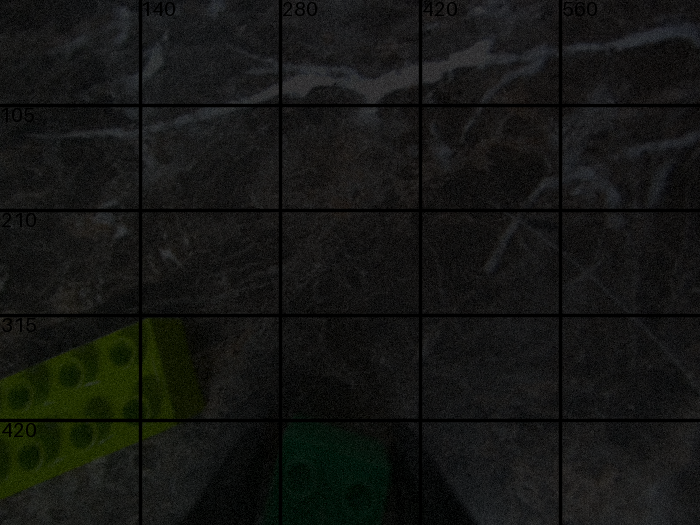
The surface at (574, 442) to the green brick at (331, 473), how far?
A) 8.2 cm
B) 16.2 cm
A)
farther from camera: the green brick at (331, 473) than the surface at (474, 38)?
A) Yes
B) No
B)
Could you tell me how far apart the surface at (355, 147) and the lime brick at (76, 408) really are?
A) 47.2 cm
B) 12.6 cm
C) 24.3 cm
B)
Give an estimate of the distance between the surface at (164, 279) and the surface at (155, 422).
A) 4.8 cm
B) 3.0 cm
A)
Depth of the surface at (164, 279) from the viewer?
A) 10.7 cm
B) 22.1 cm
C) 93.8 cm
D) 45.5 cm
A)
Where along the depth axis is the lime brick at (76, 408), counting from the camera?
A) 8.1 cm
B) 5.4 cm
A)
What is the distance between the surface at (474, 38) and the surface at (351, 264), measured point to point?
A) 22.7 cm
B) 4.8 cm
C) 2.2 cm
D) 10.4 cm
D)
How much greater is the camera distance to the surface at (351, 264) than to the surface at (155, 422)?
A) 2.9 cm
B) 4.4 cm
A)
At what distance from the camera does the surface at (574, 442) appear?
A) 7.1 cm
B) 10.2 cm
B)
